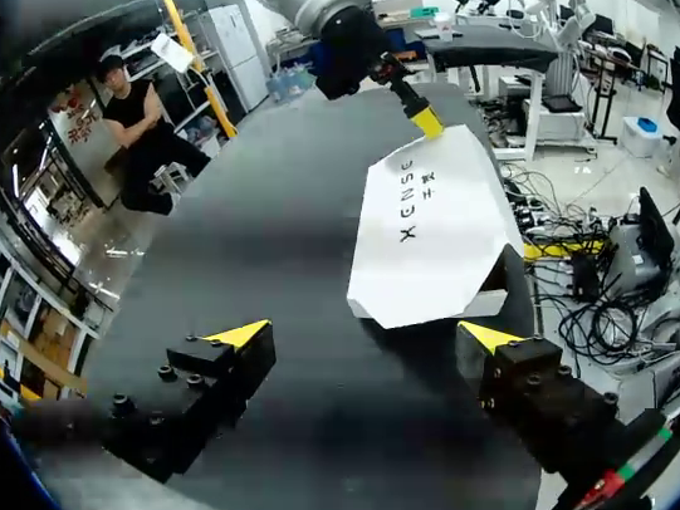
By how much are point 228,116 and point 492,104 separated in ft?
11.14

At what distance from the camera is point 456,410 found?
0.584ft

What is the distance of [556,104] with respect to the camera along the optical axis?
1056 millimetres

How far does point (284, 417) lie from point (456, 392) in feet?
0.52

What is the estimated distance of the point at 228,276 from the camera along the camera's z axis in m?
0.35

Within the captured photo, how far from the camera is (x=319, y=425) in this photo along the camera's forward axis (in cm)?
20.5

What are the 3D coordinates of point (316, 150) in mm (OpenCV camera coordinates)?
(-50, -207, 497)

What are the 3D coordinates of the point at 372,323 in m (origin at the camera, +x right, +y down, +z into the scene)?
(0.031, 0.067, 0.252)

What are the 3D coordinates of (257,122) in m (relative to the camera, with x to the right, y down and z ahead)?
(-0.279, -0.421, 0.756)

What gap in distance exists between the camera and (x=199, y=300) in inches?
13.45

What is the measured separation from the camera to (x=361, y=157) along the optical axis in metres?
0.43

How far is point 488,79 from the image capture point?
1722 millimetres

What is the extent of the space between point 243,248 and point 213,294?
8.3 centimetres

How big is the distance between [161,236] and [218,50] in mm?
3947

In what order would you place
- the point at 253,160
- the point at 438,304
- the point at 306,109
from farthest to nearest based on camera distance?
the point at 306,109 → the point at 253,160 → the point at 438,304

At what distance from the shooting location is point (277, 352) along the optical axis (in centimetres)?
26.3

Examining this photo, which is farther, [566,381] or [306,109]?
[306,109]

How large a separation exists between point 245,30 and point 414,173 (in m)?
4.85

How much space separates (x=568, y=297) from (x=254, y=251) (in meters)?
1.05

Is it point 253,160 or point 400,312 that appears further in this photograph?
point 253,160

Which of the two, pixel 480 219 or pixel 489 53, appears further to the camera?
pixel 489 53

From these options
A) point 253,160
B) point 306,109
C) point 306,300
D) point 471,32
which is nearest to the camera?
point 306,300

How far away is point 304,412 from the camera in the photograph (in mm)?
216
